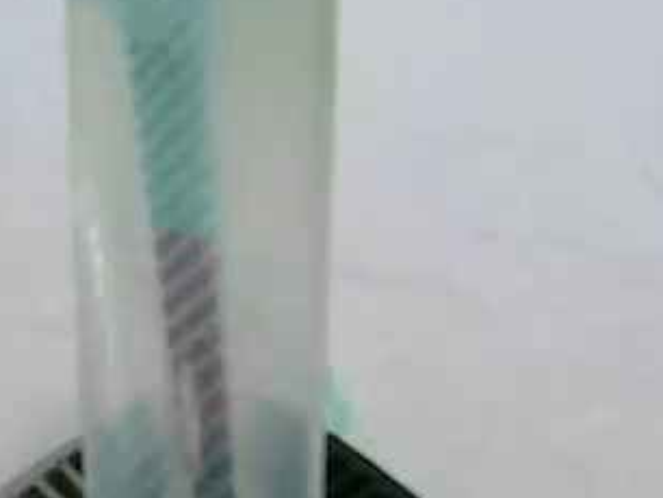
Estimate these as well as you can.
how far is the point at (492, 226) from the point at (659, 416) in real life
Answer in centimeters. 8.2 cm
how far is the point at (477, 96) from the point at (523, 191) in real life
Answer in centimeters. 5.1 cm
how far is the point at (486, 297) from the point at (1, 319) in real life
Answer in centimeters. 16.8 cm
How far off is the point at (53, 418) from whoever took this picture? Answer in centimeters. 30.8 cm
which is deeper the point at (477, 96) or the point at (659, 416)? the point at (477, 96)
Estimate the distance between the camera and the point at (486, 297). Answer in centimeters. 30.9 cm
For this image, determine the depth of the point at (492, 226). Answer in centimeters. 32.6 cm
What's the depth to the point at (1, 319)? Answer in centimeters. 34.0 cm
